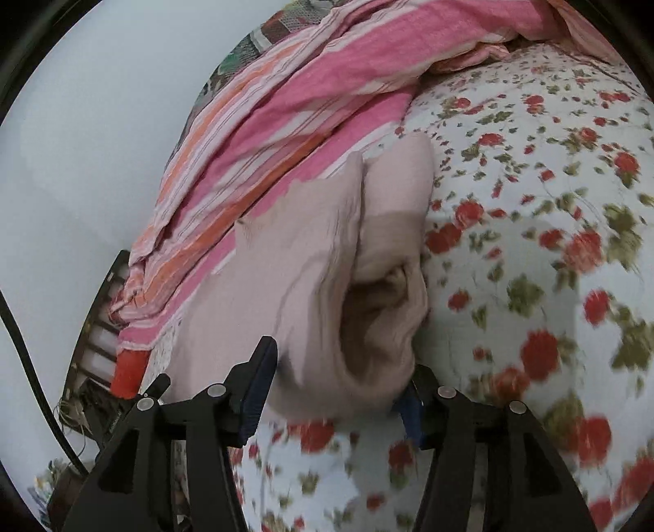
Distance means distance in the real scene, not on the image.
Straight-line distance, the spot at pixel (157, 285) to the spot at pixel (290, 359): 0.707 m.
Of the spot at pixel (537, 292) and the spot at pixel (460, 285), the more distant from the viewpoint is the spot at pixel (460, 285).
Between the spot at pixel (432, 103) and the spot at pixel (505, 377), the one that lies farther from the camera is the spot at pixel (432, 103).
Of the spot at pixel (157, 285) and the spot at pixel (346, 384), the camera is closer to the spot at pixel (346, 384).
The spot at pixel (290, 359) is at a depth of 0.104 m.
